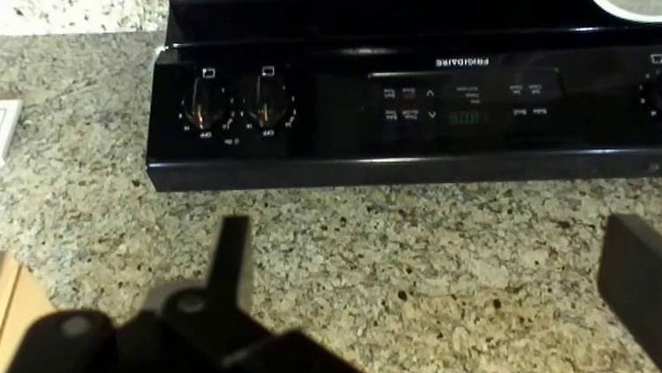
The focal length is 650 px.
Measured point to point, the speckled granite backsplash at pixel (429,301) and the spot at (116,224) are 38.7 cm apart.
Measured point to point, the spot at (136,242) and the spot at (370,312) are 29.2 cm apart.
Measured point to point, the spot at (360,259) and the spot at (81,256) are 33.2 cm apart.
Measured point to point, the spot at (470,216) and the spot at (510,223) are 4.7 cm apart.
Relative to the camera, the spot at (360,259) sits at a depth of 76.0 cm.
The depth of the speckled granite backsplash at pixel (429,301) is 72.9 cm.
